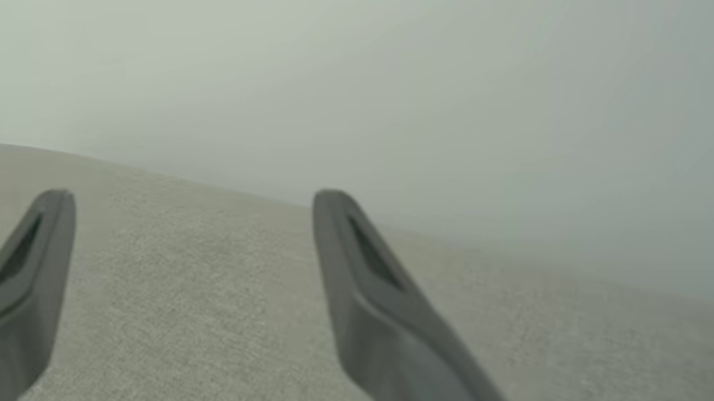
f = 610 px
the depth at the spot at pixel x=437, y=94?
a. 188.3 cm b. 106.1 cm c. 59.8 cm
c
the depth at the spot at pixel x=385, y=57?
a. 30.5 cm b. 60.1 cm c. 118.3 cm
b
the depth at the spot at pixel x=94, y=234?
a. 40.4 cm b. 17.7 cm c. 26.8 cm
a
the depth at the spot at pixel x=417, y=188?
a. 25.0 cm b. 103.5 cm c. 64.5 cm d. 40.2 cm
c
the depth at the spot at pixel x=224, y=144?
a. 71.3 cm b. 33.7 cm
a
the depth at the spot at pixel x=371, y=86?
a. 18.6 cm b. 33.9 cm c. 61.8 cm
c
